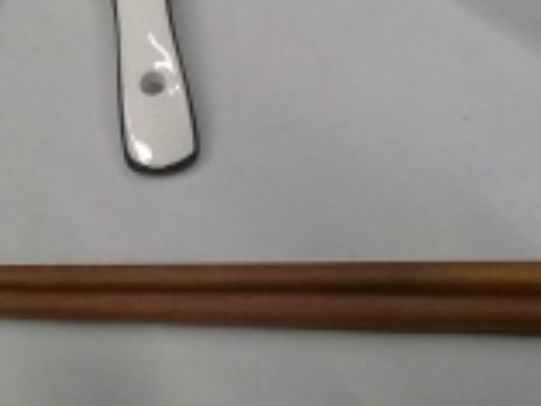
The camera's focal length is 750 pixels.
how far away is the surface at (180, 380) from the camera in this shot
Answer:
14.0 cm
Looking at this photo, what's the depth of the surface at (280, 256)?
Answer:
15.6 cm
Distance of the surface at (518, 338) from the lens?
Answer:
14.6 cm
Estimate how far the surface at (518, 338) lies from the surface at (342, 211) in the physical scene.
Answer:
4.2 cm
